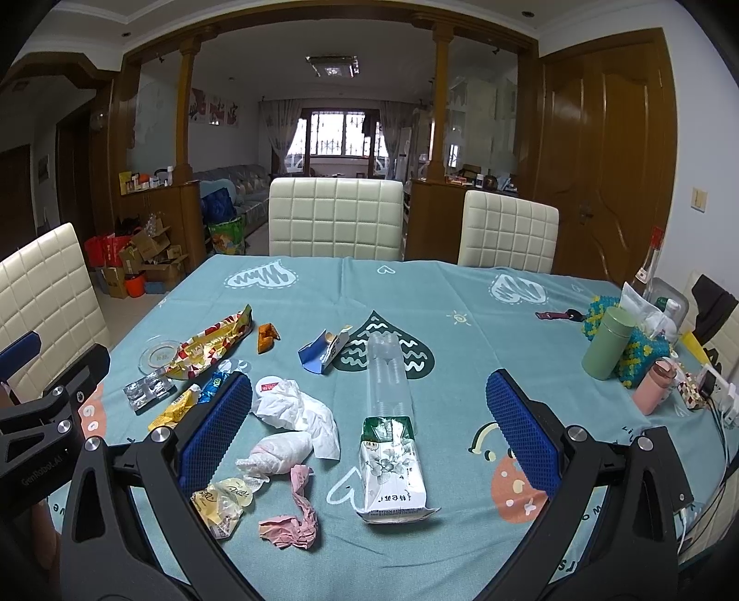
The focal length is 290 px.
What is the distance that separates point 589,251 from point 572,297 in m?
1.062

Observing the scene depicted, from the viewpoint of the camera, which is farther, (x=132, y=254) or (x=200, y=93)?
(x=200, y=93)

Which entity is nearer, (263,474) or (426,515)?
(426,515)

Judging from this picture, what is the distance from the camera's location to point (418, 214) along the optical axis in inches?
80.03

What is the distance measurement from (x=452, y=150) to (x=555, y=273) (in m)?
1.445

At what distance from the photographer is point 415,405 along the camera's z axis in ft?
1.067

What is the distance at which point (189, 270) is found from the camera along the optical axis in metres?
2.149

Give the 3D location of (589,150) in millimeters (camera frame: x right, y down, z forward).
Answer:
(1333, -887, 1166)

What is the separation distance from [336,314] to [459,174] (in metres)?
2.233

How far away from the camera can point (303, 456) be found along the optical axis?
240 millimetres

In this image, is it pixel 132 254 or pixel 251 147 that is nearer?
pixel 132 254

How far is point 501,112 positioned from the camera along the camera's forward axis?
205.1 centimetres

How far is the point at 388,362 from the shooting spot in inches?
14.39

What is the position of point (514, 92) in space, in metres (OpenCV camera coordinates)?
(1.296, -1.820, 1.808)

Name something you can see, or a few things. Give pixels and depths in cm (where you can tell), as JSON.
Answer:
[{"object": "green-and-white carton", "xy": [393, 467], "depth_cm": 21.5}, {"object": "pink wrapper", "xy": [292, 522], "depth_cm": 17.5}, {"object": "green tumbler", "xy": [608, 342], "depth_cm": 33.5}, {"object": "blue carton", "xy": [321, 352]}]

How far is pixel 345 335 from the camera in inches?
15.98

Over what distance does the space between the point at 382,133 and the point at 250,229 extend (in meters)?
3.324

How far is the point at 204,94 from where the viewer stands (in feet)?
9.066
